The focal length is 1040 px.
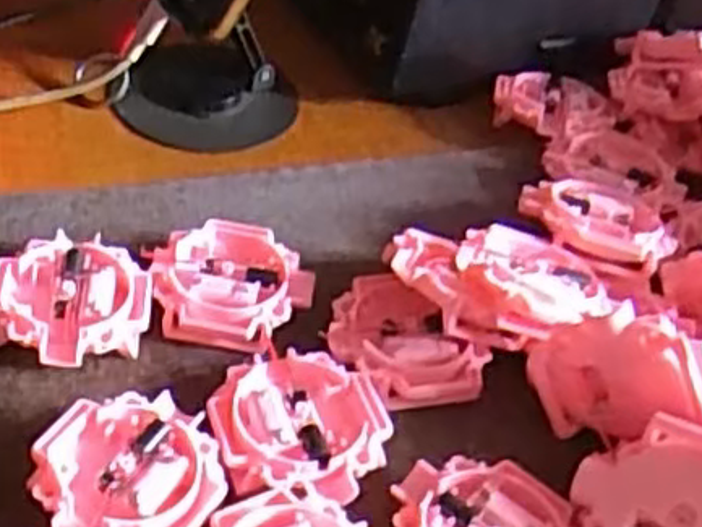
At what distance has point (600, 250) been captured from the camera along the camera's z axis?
1.255 ft

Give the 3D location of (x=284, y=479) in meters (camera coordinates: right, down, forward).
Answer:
(-0.019, 0.062, 0.300)

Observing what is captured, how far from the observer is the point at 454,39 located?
1.524 feet

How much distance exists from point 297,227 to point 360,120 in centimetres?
8.7

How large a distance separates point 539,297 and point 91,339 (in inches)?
5.59

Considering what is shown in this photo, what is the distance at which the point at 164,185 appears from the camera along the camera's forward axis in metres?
0.406

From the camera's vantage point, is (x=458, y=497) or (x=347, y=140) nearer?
(x=458, y=497)

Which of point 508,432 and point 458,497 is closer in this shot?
point 458,497

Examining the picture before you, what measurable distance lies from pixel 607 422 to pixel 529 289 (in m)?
0.049

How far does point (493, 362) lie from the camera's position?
0.355 m

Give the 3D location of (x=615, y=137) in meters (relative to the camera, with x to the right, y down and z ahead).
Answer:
(0.111, -0.054, 0.461)

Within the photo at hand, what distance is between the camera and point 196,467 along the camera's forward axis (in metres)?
0.295

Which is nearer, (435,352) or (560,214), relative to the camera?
(435,352)

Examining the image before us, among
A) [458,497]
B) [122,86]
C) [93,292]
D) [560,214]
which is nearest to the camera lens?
[458,497]

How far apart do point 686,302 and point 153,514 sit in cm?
19.9

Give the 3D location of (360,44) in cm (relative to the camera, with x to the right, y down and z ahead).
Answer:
(0.4, -9.9, 47.8)

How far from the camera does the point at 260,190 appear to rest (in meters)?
0.413

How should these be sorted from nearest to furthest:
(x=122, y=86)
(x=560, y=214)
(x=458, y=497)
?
(x=458, y=497)
(x=560, y=214)
(x=122, y=86)

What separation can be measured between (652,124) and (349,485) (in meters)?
0.244

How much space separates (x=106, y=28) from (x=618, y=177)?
23.0 cm

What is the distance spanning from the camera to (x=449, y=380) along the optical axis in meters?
0.340

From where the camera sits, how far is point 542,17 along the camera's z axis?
48.7 centimetres

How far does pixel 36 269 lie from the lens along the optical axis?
0.343 m
